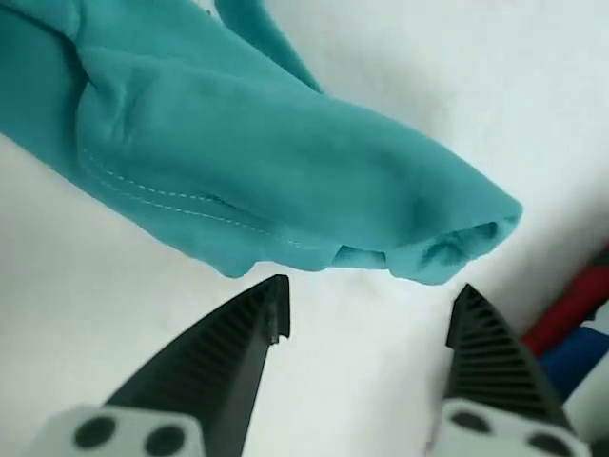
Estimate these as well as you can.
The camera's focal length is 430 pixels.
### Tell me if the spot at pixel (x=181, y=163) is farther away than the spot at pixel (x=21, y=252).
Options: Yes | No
No

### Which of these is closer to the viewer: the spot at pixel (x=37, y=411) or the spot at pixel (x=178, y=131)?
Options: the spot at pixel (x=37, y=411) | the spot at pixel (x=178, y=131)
the spot at pixel (x=178, y=131)

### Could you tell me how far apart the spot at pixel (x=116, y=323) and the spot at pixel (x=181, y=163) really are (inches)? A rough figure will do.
3 inches

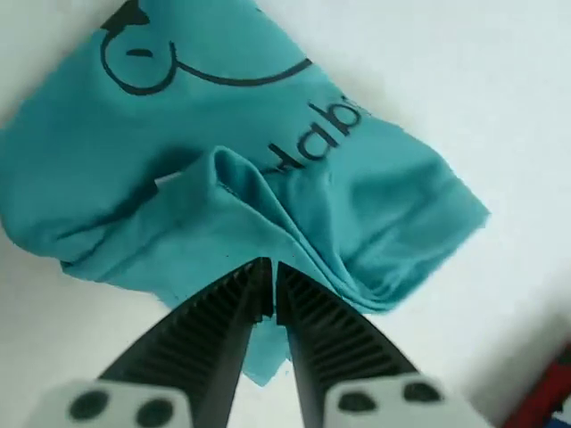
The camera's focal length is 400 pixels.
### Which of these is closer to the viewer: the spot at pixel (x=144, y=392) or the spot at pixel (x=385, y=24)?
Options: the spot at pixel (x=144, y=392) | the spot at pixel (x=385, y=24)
the spot at pixel (x=144, y=392)

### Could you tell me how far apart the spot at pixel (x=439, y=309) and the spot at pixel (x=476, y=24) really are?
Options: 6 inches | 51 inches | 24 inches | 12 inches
6 inches

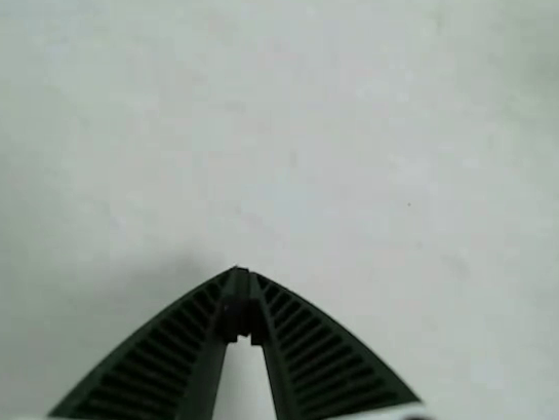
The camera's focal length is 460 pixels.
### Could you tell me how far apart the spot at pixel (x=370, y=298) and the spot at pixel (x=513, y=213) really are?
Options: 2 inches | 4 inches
2 inches

